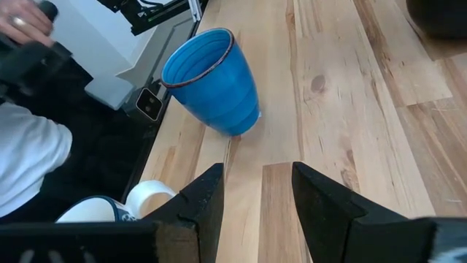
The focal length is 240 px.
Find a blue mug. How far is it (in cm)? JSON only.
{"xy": [211, 80], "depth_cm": 22.0}
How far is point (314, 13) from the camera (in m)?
0.38
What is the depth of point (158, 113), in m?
0.39
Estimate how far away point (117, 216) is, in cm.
15.3
